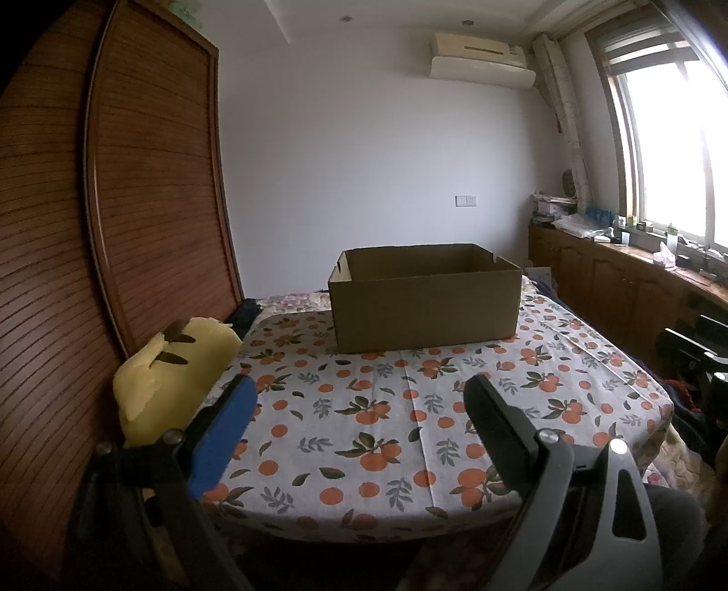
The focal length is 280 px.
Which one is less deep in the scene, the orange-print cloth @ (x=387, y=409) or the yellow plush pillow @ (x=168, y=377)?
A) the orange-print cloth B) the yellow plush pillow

A) the orange-print cloth

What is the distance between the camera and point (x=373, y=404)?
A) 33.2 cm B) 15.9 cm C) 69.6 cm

A) 33.2 cm

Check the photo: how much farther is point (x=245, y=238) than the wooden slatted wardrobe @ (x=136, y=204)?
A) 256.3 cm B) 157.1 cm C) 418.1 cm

B) 157.1 cm

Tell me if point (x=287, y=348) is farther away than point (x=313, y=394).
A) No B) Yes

B) Yes

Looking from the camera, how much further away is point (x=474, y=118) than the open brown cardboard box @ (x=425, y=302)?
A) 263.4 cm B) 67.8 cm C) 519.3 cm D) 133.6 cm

D) 133.6 cm

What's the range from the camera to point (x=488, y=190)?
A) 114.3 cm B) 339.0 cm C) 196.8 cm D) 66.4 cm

C) 196.8 cm

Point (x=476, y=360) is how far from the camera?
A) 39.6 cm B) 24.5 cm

A) 39.6 cm

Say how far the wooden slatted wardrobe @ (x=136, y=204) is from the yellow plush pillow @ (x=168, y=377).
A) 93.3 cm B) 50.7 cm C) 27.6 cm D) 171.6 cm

B) 50.7 cm

